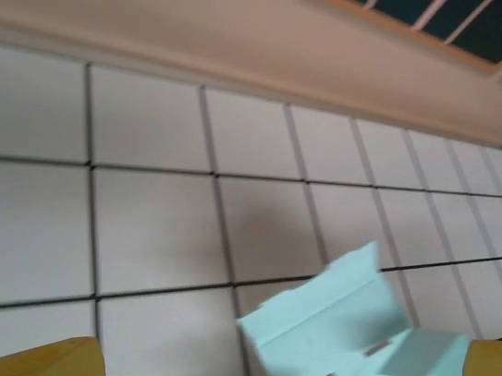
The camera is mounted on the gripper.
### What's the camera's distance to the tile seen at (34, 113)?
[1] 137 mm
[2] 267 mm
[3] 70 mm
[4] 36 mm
2

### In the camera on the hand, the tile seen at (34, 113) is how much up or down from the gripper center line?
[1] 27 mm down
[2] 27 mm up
2

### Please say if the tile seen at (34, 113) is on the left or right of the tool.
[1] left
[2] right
1

